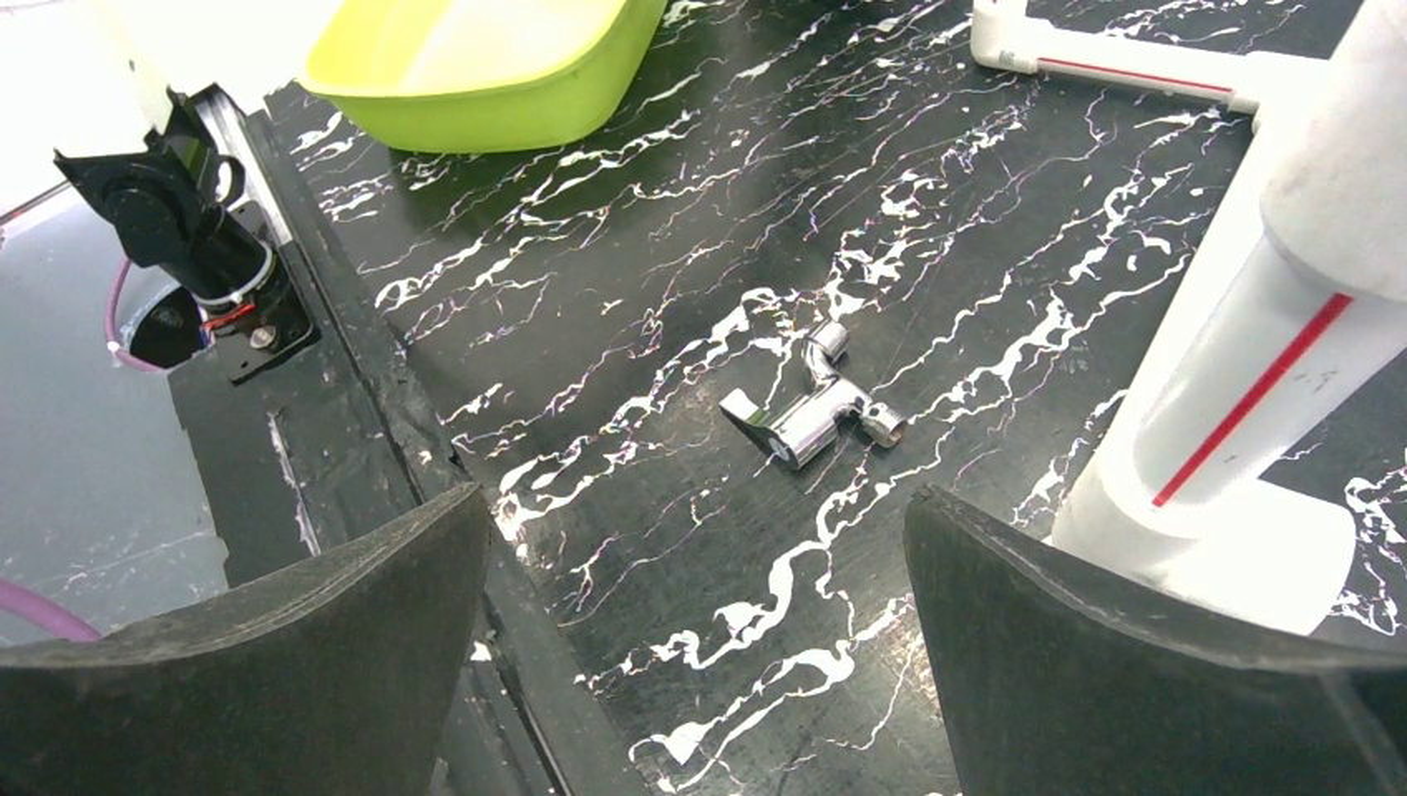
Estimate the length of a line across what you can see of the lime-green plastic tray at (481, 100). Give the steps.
Physical size ≈ 26.2 cm
Edges: (302, 76), (631, 76)
Size in pixels = 631 - 302 = 329 px
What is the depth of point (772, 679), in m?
0.336
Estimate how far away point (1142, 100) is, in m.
0.470
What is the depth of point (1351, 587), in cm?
30.5
